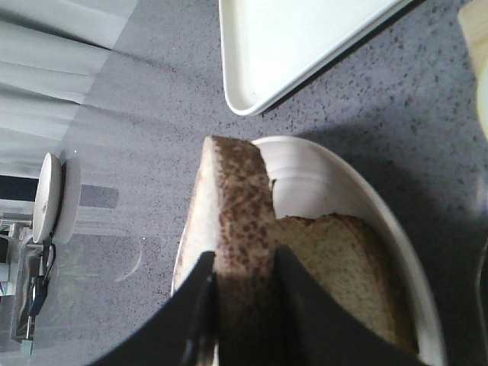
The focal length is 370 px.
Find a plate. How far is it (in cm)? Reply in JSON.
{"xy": [48, 213], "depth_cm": 81.9}
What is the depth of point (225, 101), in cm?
29.8
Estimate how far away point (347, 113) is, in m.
0.194
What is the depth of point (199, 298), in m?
0.084
